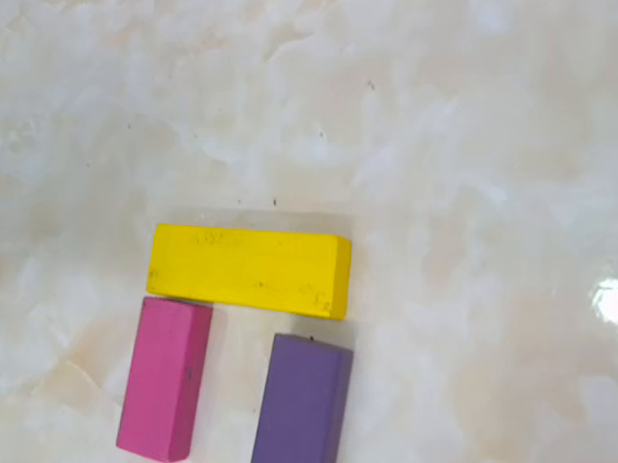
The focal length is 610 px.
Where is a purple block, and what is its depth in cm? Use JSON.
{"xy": [309, 367], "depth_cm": 22.9}
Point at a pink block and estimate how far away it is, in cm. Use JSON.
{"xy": [164, 382], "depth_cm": 25.4}
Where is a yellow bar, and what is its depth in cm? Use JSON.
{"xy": [266, 269], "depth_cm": 24.6}
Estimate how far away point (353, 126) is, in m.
0.264
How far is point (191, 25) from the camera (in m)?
0.319
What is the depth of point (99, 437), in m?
0.281
